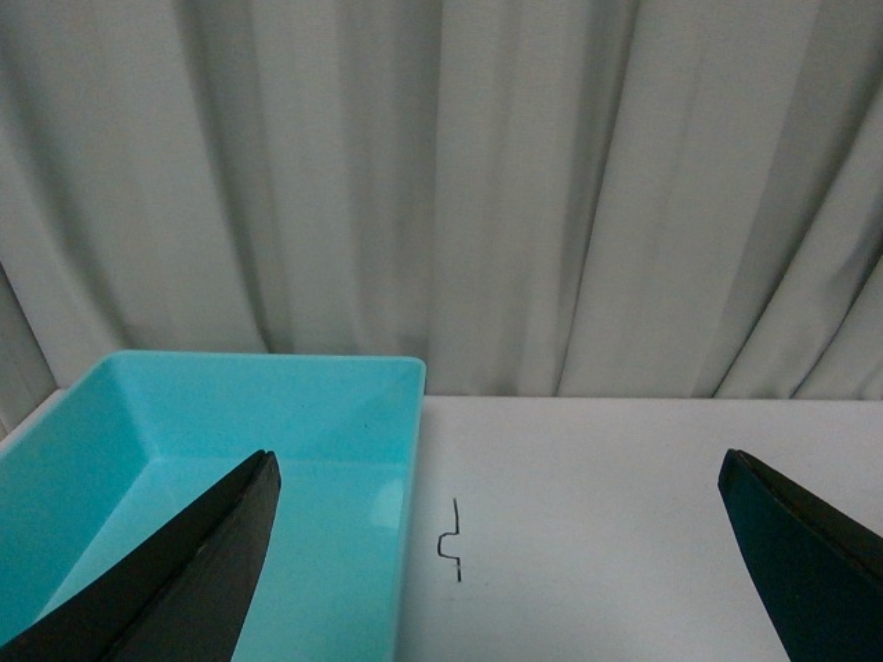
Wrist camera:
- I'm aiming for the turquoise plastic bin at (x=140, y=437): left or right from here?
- Confirmed: left.
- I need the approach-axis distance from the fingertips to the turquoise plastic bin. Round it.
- Estimated 27 cm.
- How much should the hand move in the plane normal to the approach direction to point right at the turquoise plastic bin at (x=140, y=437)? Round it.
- It's 25 cm to the left and 22 cm down in the gripper's frame.
